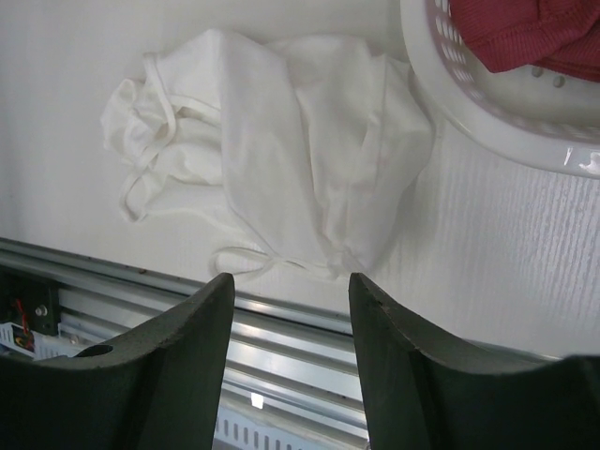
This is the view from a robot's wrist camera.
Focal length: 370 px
Question: How far apart are the fingertips and the white basket seen at 523,131? Tell me briefly.
Answer: About 10.5 cm straight-line.

Question: is the gripper right of the dark red garment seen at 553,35
(Y/N)
Answer: N

Question: What depth does the camera see the dark red garment at? Tell me briefly.
Answer: Estimated at 16.0 cm.

